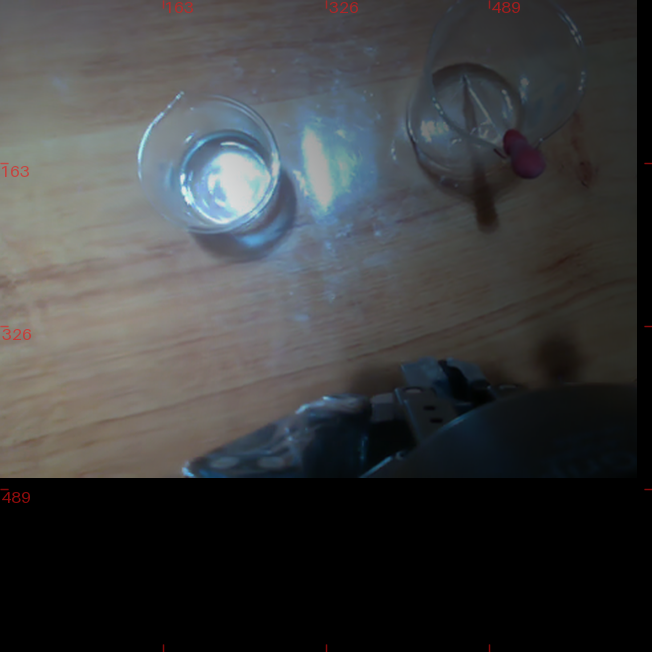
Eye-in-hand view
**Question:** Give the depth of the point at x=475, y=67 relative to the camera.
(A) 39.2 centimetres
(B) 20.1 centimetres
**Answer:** (A)

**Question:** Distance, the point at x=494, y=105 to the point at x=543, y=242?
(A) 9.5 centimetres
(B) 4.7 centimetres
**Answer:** (A)

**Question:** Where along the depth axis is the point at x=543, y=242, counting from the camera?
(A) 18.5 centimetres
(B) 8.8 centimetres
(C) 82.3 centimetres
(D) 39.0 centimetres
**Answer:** (D)

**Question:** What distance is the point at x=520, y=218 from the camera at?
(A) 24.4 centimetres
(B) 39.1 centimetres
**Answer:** (B)

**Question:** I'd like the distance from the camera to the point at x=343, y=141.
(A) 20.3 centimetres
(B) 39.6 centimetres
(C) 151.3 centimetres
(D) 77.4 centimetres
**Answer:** (B)

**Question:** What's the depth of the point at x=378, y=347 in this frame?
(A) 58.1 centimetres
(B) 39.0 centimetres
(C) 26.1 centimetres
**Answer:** (B)

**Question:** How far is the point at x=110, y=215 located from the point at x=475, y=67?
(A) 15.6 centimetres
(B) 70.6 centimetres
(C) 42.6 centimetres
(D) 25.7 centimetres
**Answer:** (D)

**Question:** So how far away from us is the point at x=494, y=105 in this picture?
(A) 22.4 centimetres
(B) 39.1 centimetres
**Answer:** (B)

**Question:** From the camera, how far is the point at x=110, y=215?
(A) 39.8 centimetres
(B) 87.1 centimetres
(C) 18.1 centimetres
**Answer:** (A)

